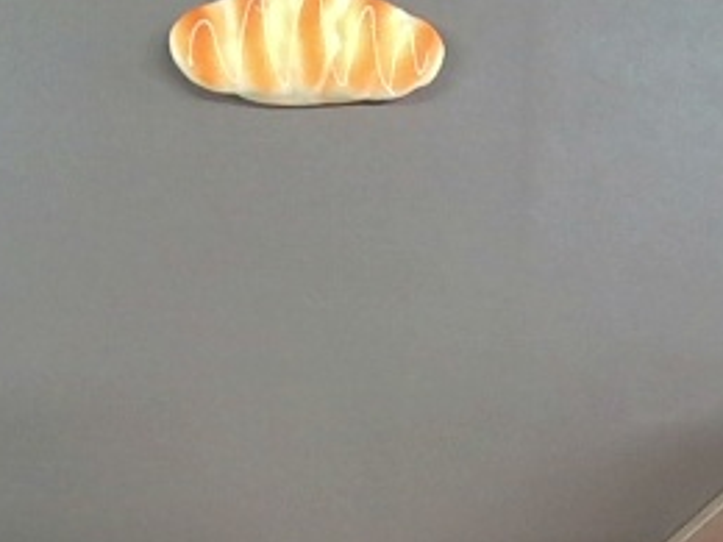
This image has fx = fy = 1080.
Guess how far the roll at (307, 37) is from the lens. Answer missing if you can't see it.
51.4 centimeters
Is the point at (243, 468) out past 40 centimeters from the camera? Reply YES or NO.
YES
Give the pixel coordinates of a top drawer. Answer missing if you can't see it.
missing
